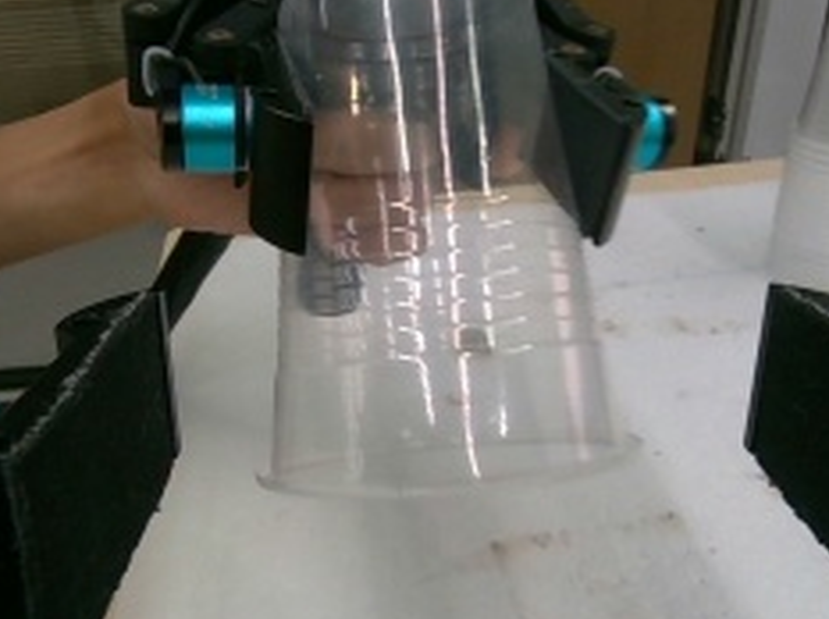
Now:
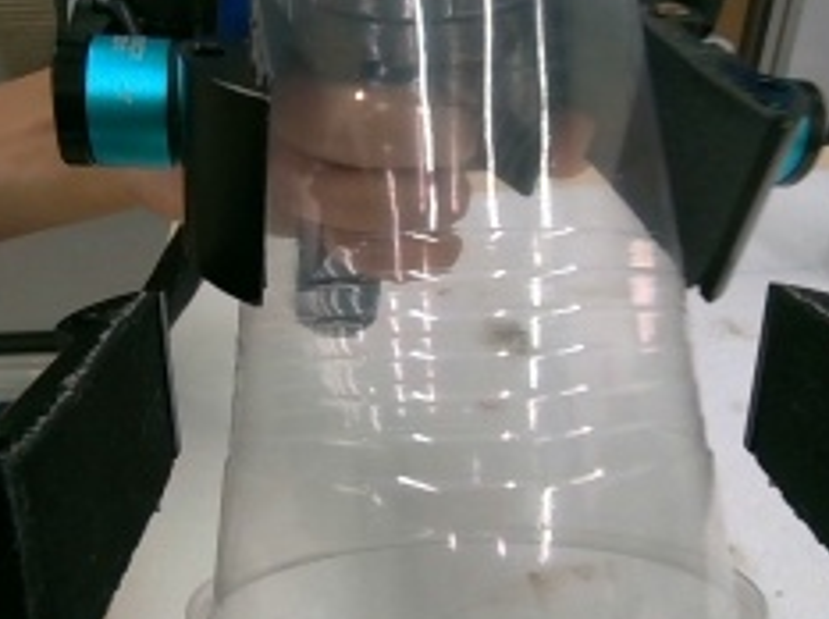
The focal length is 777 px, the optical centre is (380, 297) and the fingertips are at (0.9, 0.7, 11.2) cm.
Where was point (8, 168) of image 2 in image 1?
[34, 194]
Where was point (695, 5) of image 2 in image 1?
[590, 44]
